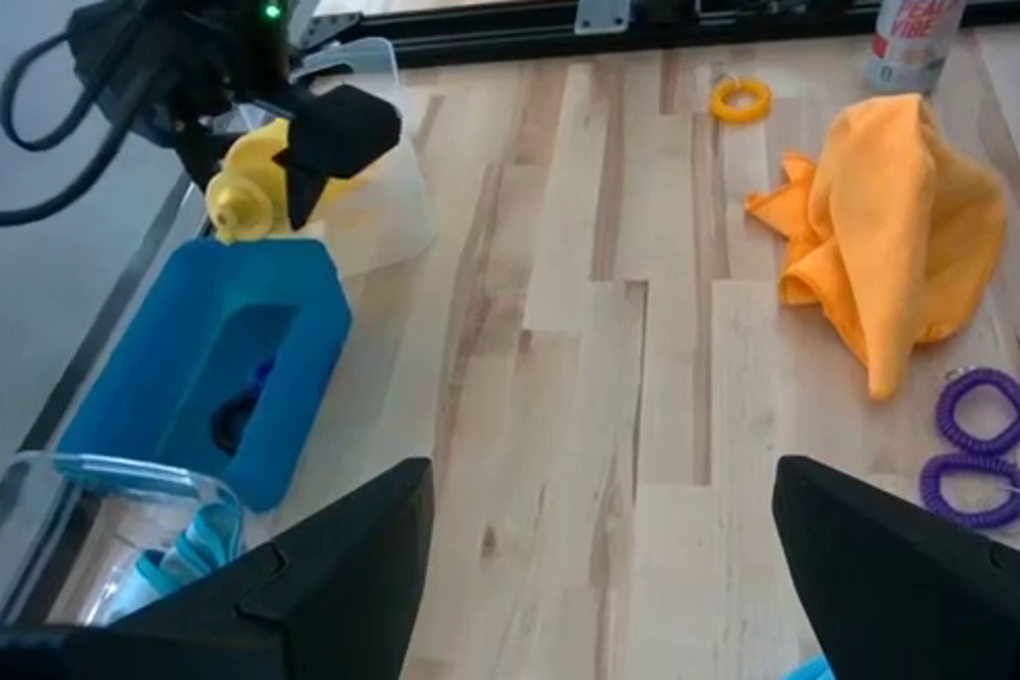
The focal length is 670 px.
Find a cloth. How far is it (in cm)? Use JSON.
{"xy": [888, 212], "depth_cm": 36.5}
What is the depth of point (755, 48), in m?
0.61
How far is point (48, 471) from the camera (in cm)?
44.6
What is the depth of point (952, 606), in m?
0.07
